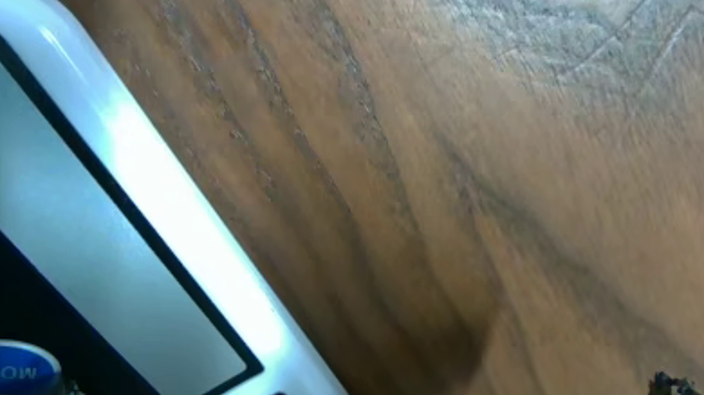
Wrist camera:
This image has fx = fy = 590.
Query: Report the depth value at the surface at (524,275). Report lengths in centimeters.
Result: approx. 12.1 cm
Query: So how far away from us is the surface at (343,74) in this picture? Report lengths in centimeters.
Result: approx. 10.0 cm
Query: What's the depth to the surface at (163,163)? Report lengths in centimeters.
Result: approx. 8.9 cm
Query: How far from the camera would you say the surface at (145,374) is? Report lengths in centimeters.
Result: approx. 9.8 cm
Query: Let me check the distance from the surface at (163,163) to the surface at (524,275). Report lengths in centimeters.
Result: approx. 7.5 cm
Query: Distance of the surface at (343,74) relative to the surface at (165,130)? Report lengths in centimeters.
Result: approx. 3.1 cm
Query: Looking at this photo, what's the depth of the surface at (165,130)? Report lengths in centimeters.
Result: approx. 9.9 cm
